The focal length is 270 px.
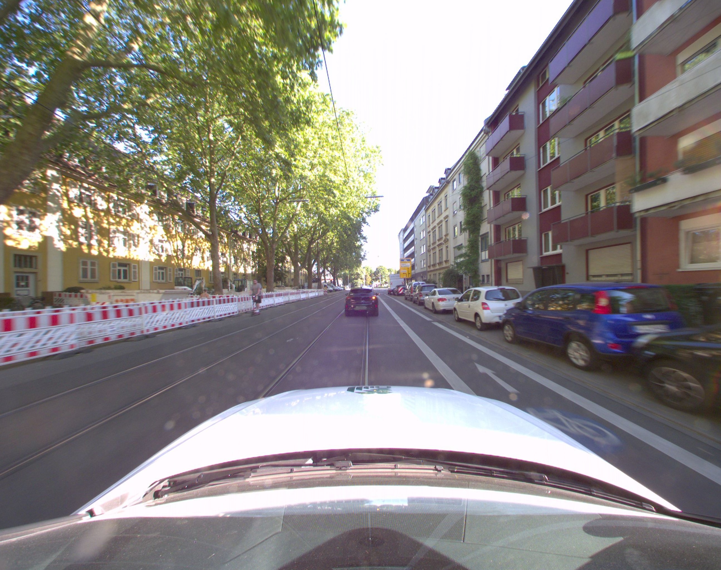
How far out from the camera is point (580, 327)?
15.8ft

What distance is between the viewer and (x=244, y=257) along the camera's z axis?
49.1 m

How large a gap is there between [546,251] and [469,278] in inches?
426

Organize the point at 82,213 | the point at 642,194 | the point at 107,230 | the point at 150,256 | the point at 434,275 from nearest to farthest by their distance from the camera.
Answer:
the point at 642,194, the point at 82,213, the point at 107,230, the point at 150,256, the point at 434,275

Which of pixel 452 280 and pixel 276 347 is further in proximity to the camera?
pixel 452 280

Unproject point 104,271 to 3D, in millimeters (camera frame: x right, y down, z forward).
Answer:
(-21961, -981, 22688)

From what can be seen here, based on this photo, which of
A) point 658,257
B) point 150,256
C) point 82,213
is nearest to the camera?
point 658,257

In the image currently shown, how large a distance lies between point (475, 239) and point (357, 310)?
1737 cm

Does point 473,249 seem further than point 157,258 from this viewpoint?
No

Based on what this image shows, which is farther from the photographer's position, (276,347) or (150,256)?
(150,256)

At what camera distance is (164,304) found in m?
9.77

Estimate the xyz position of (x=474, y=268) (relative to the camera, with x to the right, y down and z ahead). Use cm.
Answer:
(1013, -140, 2509)

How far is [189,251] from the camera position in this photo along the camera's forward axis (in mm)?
33374

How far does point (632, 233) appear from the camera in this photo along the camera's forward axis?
11.1 m

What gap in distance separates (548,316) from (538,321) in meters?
0.37

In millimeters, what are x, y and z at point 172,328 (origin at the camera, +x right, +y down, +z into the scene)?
(-7640, 1762, 10650)

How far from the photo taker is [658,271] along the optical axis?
9.66 meters

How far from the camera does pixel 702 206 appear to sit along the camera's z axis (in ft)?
26.7

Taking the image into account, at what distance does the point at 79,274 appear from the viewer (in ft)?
67.8

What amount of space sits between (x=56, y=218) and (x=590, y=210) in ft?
110

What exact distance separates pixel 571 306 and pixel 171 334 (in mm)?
11067

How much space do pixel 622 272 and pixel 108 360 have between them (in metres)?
17.7

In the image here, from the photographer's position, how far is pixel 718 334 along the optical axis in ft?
9.26
